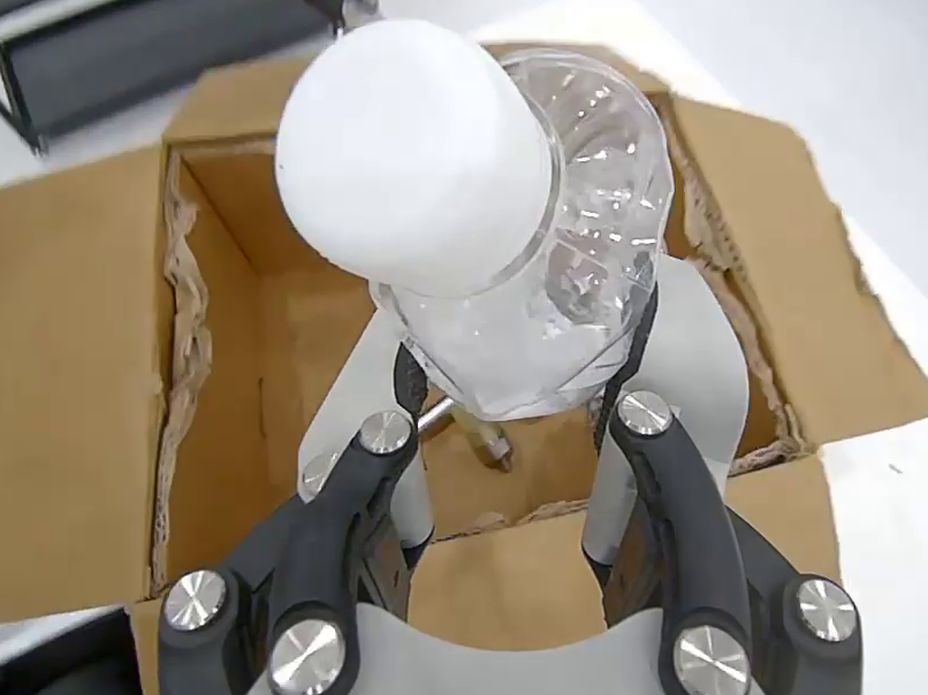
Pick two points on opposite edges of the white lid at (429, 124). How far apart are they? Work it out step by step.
True span ≈ 3.4 cm
Endpoints: (367, 277), (465, 38)
Span in pixels = sqrt((465 - 367)^2 + (277 - 38)^2) = 258 px
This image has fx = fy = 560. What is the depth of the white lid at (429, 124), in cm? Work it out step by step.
Depth = focal length * true span / span in pixels = 560 * 3.4 / 258 = 7.4 cm
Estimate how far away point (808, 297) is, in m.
0.32
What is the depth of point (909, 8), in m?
1.72
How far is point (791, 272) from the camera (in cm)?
32.4
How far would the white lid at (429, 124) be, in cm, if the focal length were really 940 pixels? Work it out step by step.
Depth = focal length * true span / span in pixels = 940 * 3.4 / 258 = 12.4 cm
